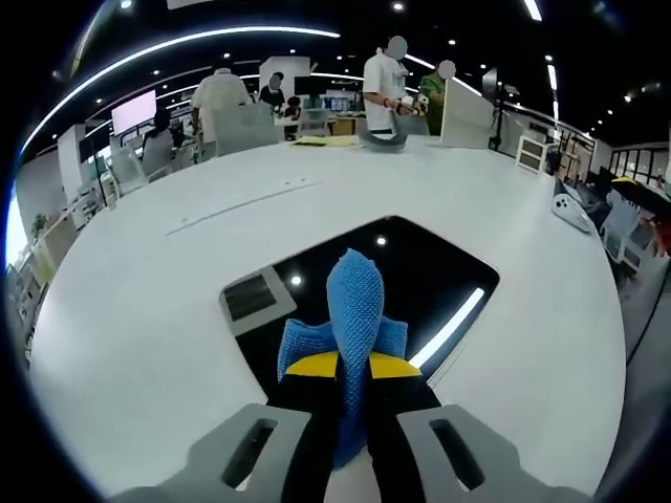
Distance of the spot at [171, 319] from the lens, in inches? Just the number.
5.7

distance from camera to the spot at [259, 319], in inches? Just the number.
5.9

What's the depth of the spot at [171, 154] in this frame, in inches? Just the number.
60.8

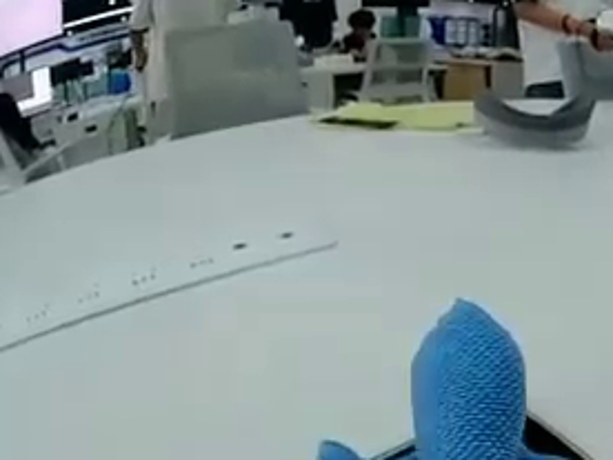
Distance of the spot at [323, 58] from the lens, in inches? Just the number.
144.8

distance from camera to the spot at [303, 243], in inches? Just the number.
12.8

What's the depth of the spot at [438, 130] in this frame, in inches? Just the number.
26.6

